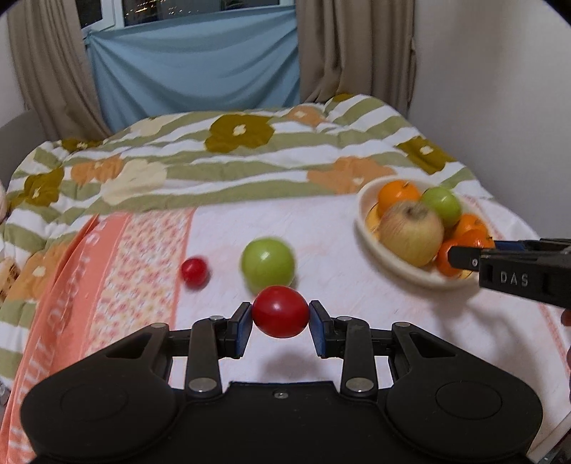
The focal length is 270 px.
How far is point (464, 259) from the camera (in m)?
0.16
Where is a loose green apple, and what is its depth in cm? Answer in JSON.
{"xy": [268, 262], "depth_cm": 24.3}
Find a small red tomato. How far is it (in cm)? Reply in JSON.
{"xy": [194, 270], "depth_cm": 26.5}
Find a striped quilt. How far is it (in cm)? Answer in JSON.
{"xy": [232, 150], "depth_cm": 85.2}
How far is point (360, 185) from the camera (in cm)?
70.9
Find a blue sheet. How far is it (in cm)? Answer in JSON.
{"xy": [192, 71], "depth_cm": 115.3}
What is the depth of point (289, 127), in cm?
85.7
